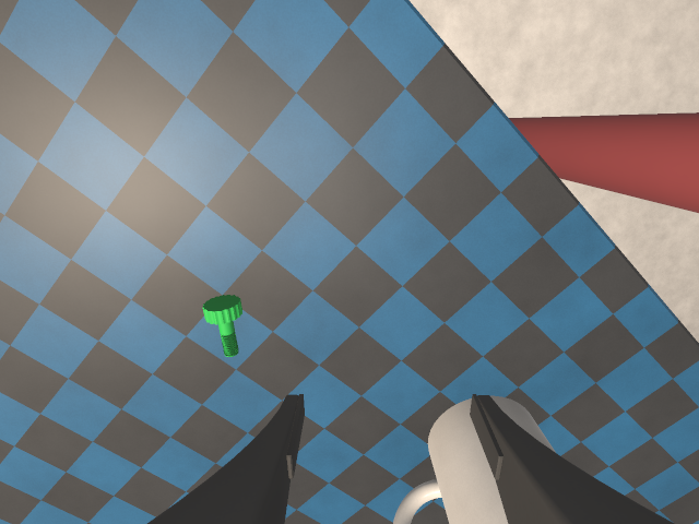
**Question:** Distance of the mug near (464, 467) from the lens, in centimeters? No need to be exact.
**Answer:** 20 cm

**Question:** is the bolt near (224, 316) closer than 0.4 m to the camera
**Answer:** Yes

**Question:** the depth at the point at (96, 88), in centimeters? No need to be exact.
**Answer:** 16 cm

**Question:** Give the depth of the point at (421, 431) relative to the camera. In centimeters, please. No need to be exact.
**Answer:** 24 cm

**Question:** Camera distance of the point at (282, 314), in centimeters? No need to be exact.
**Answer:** 21 cm

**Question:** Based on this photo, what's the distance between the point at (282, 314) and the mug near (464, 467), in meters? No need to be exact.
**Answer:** 0.13 m

